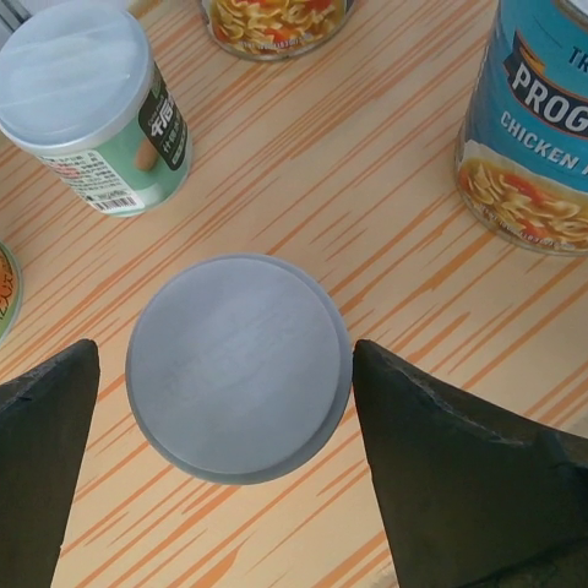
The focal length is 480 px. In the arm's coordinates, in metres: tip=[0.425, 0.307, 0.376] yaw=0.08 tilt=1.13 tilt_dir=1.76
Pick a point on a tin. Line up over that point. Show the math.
Tin: pixel (255, 30)
Going straight down, the gripper lands at: (224, 347)
Offset right in the picture: about 0.003 m
Offset up in the picture: about 0.156 m
Picture right, in the arm's axes = (cos(yaw), sin(yaw)) = (cos(0.08), sin(0.08)) = (0.997, 0.080)
Picture up, in the arm's axes = (-sin(yaw), cos(yaw)) = (-0.080, 0.997)
Move = offset right * picture right + offset up * picture up = 0.003 * (0.997, 0.080) + 0.156 * (-0.080, 0.997) = (-0.009, 0.156) m
Target = tip + move = (0.425, 0.307) + (-0.009, 0.156) = (0.416, 0.463) m
Length of the move = sqrt((-0.009)^2 + 0.156^2) = 0.156 m
Lined up before the move (within 0.02 m)? 0.156 >= 0.02, so no
